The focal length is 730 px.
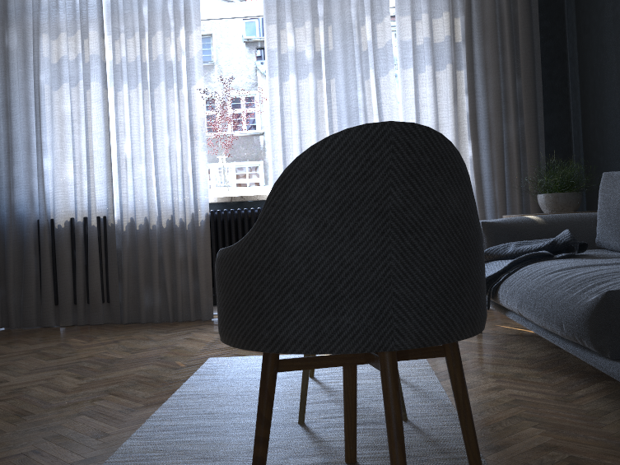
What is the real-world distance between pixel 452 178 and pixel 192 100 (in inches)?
144

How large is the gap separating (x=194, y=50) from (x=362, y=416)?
3.30 metres

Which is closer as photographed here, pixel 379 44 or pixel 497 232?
pixel 497 232

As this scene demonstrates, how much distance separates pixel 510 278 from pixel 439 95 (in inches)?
84.6

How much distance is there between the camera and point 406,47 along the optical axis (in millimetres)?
4850

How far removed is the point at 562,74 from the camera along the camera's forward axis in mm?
4984

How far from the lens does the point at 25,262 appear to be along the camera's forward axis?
5.00 meters

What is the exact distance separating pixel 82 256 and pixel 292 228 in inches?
152

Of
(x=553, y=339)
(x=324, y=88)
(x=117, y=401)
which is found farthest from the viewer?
(x=324, y=88)

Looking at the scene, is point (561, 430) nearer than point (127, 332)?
Yes

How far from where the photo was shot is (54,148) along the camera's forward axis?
16.3 ft

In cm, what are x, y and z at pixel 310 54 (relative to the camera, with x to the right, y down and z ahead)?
(0, -120, 490)

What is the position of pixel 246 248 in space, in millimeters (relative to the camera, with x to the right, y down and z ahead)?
(-134, 33, 1545)

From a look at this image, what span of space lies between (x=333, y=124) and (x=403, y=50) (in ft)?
2.26

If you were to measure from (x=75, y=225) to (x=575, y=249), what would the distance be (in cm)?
334

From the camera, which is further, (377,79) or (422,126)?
(377,79)

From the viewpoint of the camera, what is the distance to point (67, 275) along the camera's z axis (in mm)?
4995

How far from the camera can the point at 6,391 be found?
2982mm

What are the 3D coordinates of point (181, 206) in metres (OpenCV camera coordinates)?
(-0.87, -0.17, 4.94)

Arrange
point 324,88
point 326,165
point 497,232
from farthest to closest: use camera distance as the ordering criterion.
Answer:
point 324,88 → point 497,232 → point 326,165

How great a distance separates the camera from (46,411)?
8.57ft

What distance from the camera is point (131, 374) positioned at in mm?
3213

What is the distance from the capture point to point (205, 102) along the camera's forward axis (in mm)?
5326
